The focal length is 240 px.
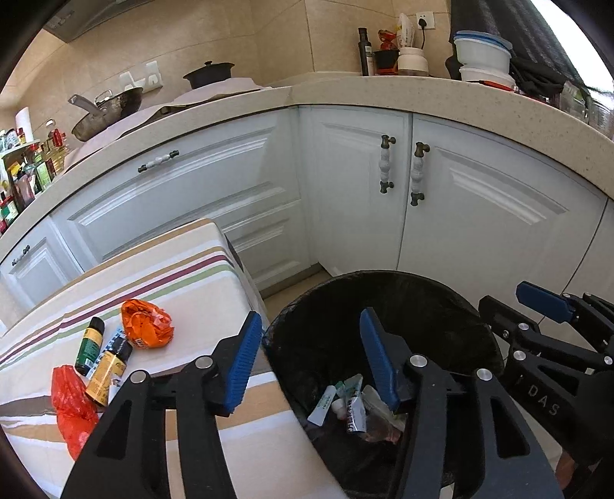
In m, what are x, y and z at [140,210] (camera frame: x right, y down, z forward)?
(-0.469, -0.130, 0.519)

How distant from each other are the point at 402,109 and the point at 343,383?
46.8 centimetres

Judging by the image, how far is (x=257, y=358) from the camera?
0.158 m

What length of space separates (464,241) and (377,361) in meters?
0.358

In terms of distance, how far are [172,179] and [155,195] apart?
6.6cm

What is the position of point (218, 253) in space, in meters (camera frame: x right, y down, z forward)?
(-0.107, -0.005, 0.263)

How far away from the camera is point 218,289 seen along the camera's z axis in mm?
217

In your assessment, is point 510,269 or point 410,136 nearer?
point 510,269

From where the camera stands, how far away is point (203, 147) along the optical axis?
53.2 cm

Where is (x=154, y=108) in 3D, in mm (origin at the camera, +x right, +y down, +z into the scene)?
(-433, -414, 448)

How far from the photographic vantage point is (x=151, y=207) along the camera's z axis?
53.3cm

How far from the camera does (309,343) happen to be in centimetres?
30.6

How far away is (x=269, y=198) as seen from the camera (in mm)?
727

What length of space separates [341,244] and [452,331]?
51.3 centimetres

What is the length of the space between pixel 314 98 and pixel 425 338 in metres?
0.566

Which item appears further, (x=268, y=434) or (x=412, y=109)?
(x=412, y=109)

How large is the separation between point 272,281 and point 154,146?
65.7 cm

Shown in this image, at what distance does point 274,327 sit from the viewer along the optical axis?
0.822ft

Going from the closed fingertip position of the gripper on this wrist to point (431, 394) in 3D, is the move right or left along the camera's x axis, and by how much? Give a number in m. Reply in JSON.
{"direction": "right", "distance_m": 0.038}

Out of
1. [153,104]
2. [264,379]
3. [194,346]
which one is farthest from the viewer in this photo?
[153,104]

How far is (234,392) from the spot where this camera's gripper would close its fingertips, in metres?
0.067

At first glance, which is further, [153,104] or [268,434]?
[153,104]

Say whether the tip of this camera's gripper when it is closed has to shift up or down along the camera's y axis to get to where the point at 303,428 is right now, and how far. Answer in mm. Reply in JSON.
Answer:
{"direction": "down", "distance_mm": 71}

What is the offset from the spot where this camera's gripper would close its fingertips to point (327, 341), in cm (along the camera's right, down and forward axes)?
(2.5, 8.7, 19.8)

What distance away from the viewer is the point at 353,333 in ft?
1.111

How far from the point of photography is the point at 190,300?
8.21 inches

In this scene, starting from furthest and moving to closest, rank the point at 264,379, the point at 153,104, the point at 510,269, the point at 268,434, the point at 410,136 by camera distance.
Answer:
the point at 153,104
the point at 410,136
the point at 510,269
the point at 264,379
the point at 268,434
